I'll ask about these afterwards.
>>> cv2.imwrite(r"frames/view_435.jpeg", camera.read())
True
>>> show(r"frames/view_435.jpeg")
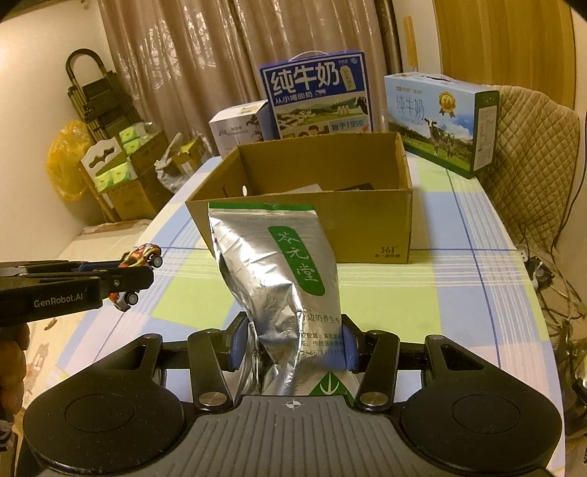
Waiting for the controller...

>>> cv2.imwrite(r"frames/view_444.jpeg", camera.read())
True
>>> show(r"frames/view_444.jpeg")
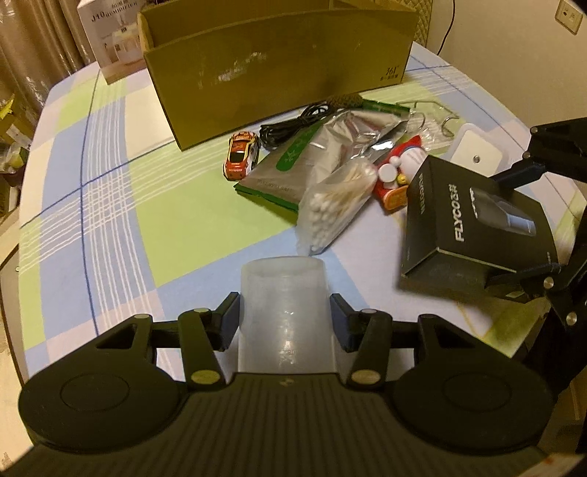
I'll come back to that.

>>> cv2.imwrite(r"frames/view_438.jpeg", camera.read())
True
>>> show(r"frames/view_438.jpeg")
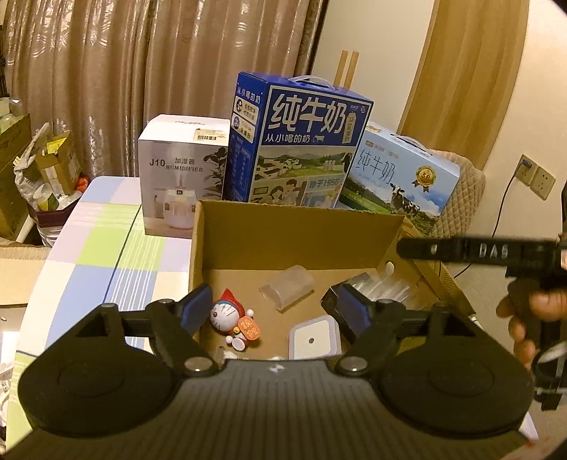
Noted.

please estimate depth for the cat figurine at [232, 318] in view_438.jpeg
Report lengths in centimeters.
29.9 cm
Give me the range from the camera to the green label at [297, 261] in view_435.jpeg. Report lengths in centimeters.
13.3 cm
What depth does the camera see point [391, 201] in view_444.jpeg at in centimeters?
22.7 cm
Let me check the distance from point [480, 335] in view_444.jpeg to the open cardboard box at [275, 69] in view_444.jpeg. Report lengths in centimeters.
32.3 cm
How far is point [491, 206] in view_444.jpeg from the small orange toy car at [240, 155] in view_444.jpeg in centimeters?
22.0 cm
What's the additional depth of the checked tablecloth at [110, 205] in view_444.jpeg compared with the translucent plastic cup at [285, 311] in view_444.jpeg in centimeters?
11.5 cm
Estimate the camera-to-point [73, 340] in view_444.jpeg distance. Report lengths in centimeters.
18.3 cm
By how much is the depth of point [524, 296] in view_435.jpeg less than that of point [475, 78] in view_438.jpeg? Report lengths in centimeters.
26.6 cm
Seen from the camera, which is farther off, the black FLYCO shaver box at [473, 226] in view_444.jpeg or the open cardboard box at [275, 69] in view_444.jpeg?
The open cardboard box
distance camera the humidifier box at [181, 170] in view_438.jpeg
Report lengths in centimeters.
36.4 cm
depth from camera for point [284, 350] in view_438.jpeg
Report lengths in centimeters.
32.1 cm
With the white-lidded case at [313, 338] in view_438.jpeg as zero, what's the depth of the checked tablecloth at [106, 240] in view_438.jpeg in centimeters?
10.1 cm
